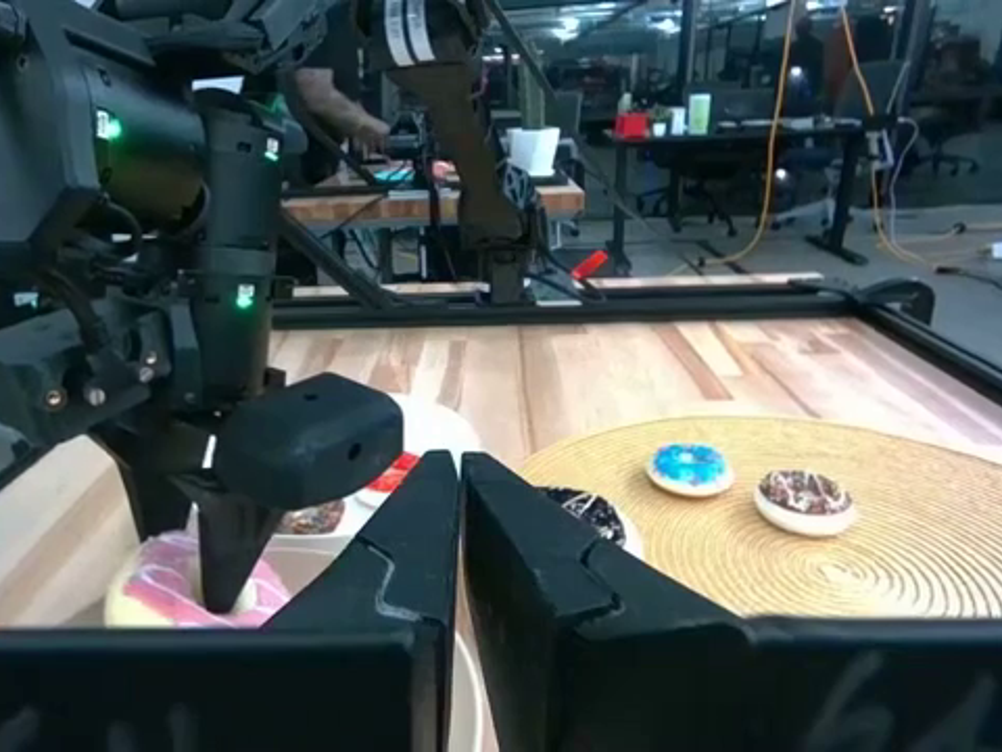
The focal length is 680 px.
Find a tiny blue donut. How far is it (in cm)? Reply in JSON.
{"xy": [687, 468], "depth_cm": 42.2}
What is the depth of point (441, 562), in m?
0.069
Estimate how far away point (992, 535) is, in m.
0.363
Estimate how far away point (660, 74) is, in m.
3.849
